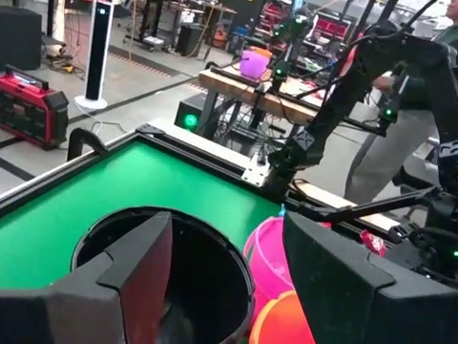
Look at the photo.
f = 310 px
(1) Comparing the gripper with the orange bucket at pixel (x=281, y=326), is the gripper the one farther to the right?
Solution: no
(2) Horizontally in the image, is the orange bucket at pixel (x=281, y=326) on the left or the right of the black bucket at pixel (x=211, y=286)?
Solution: right
